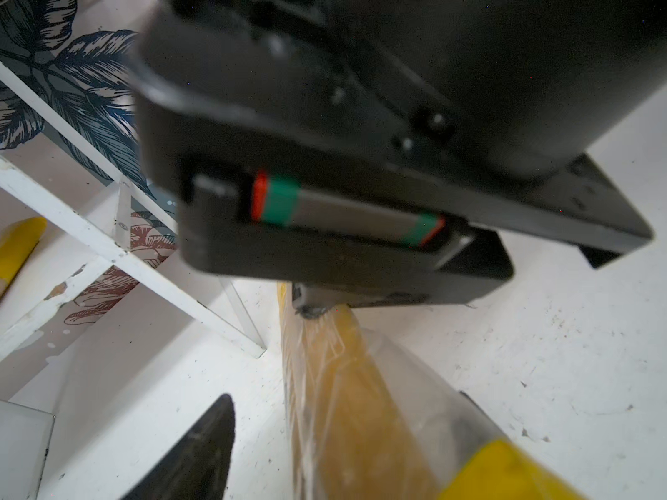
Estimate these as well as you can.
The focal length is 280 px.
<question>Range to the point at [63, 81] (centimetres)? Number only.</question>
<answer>42.2</answer>
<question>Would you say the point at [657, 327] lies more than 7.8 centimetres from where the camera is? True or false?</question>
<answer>True.</answer>
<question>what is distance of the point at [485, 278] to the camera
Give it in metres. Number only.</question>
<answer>0.060</answer>
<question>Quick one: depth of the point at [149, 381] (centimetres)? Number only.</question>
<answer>34.5</answer>
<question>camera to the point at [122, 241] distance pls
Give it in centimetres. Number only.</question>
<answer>19.7</answer>
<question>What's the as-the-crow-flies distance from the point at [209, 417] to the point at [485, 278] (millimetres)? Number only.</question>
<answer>82</answer>
